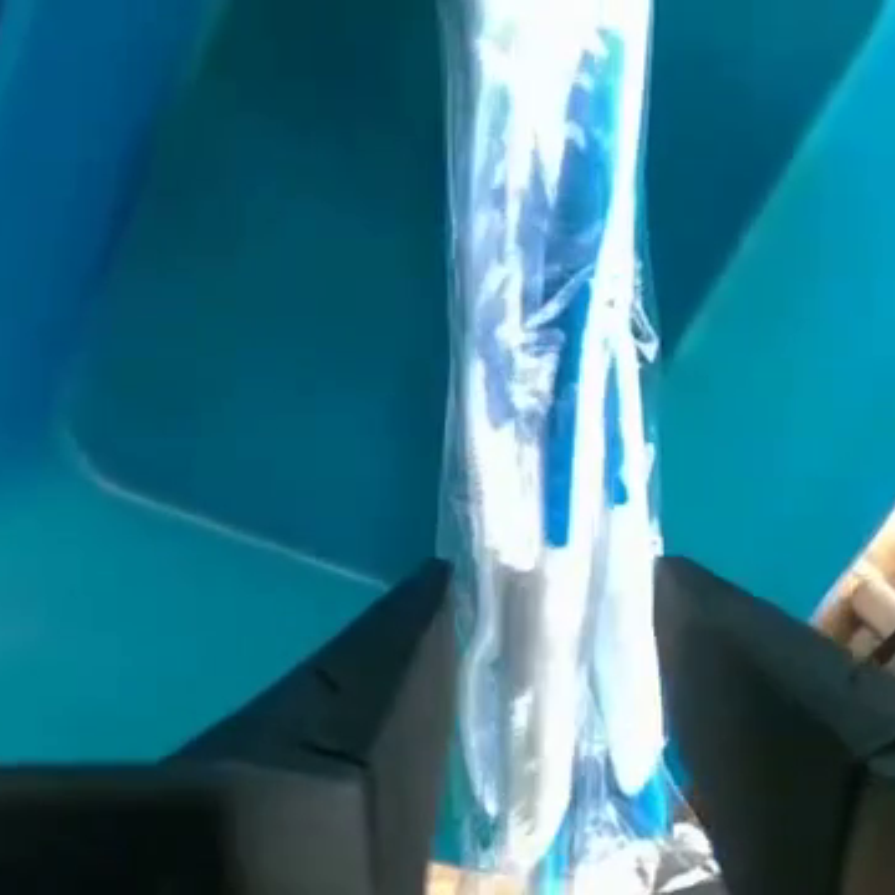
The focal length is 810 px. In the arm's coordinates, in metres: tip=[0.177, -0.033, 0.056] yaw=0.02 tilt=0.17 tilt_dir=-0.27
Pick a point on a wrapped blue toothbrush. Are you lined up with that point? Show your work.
Wrapped blue toothbrush: pixel (548, 374)
Where the gripper would land: (567, 585)
Gap right in the picture ~ -0.004 m
Gap up in the picture ~ 0.031 m
Picture right, in the arm's axes = (cos(yaw), sin(yaw)) = (cos(0.02), sin(0.02)) = (1.000, 0.020)
Picture up, in the arm's axes = (-sin(yaw), cos(yaw)) = (-0.020, 1.000)
Move = gap right * picture right + gap up * picture up = -0.004 * (1.000, 0.020) + 0.031 * (-0.020, 1.000) = (-0.005, 0.031) m
Goal = tip + move = (0.177, -0.033) + (-0.005, 0.031) = (0.172, -0.002) m
Length of the move = sqrt((-0.005)**2 + 0.031**2) = 0.031 m
Lined up (within 0.02 m)? 0.031 >= 0.02, so no
